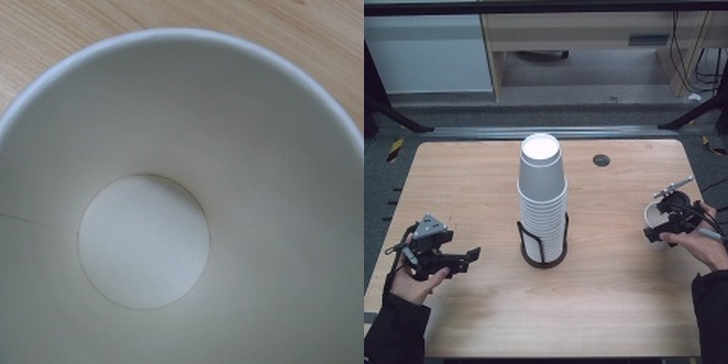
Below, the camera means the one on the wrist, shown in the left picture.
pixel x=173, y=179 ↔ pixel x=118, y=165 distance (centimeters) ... 2
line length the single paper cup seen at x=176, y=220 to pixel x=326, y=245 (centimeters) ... 6
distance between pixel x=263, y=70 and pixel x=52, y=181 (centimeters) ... 6
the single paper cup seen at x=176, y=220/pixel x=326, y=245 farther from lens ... single paper cup seen at x=176, y=220
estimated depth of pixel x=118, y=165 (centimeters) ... 11
